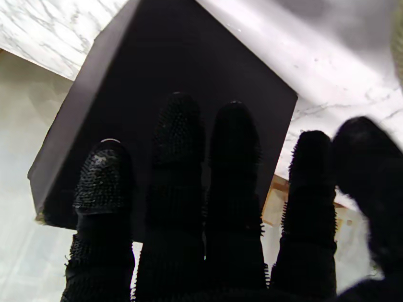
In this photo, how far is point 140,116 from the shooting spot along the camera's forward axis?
0.146 metres

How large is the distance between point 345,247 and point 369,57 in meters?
1.236

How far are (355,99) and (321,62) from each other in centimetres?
5.1

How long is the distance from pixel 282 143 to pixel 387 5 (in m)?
0.118

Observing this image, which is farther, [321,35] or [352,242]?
[352,242]

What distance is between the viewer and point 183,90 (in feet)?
0.522

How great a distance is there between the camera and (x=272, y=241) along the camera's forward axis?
0.846m

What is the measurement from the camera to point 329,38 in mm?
145

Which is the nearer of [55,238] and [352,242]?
[55,238]

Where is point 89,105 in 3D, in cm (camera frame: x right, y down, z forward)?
(-5.5, -2.2, 13.3)

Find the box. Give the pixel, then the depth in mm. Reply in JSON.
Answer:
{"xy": [172, 66], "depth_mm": 154}

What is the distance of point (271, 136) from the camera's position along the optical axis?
203 mm

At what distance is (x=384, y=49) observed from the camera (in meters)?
0.135

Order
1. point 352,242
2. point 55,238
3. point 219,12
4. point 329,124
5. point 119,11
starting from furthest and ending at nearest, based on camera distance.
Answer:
point 352,242, point 55,238, point 329,124, point 119,11, point 219,12

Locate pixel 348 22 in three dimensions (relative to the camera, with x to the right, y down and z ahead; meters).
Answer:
(0.076, -0.067, 0.129)

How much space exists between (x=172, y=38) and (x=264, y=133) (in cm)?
9.5

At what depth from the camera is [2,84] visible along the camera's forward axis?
0.502 metres

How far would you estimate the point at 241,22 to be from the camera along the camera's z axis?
0.527 ft
